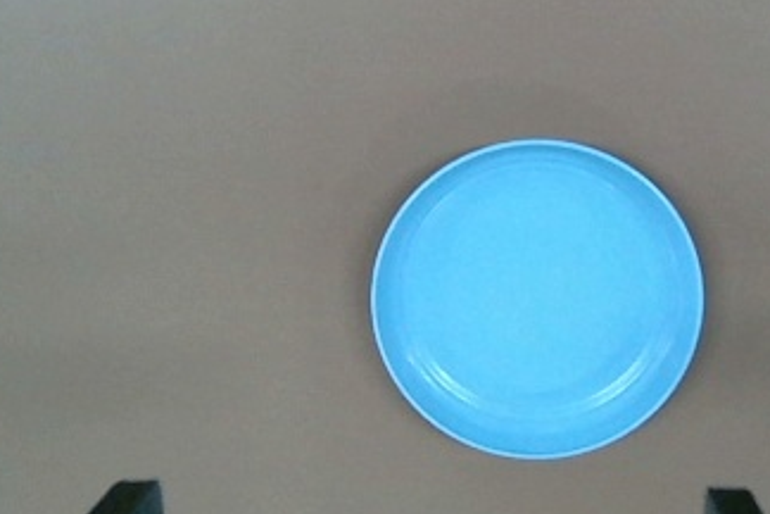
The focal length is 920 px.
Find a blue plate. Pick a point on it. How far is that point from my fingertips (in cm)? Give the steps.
Where the fingertips would meet: at (442, 510), depth: about 16.4 cm
Blue plate: at (535, 291), depth: about 56.6 cm
Forward = object depth - fingertip depth = 56.6 - 16.4 = 40.2 cm
Right of the fingertips: about 3.1 cm
Down from the fingertips: about 1.2 cm
Straight-line distance = sqrt(forward^2 + right^2 + down^2) = sqrt(40.2^2 + 3.1^2 + 1.2^2) = 40.3 cm
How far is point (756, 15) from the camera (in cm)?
54.1
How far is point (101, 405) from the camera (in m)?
0.589
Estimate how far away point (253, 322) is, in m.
0.578
